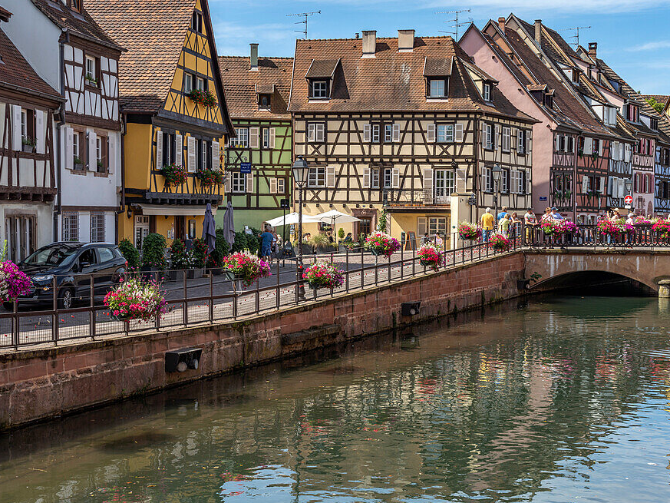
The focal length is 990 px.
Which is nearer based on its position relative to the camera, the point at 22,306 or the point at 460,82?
the point at 22,306

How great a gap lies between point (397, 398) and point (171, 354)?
516 cm

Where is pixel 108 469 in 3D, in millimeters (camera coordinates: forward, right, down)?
(15899, -3629, 3494)

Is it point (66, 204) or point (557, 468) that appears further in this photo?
point (66, 204)

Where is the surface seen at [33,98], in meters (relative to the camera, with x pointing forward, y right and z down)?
(26.95, -8.20, -4.16)

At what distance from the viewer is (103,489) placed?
49.0 feet

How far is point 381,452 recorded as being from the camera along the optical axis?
17371 millimetres

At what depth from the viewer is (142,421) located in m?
18.9

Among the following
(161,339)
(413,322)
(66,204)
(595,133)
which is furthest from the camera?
(595,133)

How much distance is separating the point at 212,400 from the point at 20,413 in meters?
4.76

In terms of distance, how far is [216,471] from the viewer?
16014mm

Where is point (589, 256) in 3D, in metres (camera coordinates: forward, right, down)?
(43.15, 11.19, 0.24)

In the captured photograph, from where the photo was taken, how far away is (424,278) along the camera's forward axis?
3499 cm

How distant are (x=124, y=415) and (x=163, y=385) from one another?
2084mm

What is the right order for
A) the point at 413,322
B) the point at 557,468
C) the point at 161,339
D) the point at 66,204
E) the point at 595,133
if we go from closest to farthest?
the point at 557,468 → the point at 161,339 → the point at 66,204 → the point at 413,322 → the point at 595,133

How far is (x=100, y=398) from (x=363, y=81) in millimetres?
38524

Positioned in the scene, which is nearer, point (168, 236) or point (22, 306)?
point (22, 306)

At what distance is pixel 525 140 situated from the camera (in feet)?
194

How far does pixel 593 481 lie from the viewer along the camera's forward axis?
15.5m

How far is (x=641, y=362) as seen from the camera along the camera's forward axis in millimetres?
27408

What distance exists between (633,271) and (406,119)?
1624cm

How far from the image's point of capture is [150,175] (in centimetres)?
3362

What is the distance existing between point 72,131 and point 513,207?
33.6 metres
